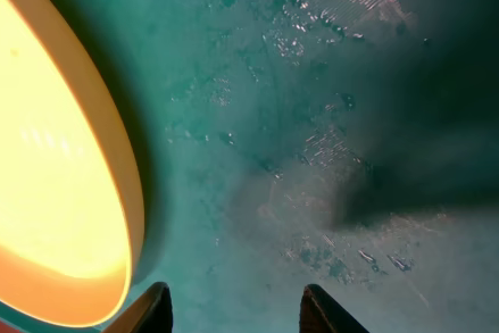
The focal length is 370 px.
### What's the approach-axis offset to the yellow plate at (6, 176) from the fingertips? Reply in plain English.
Projected onto the approach axis, the distance from the fingertips to the yellow plate at (6, 176) comes to 8.1 cm.

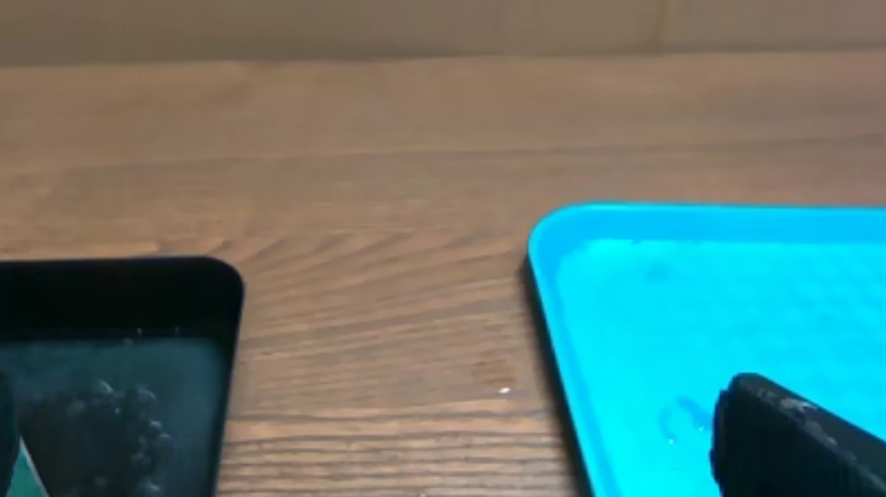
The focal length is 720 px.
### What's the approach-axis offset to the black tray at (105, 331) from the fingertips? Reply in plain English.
Projected onto the approach axis, the distance from the fingertips to the black tray at (105, 331) comes to 18.9 cm.

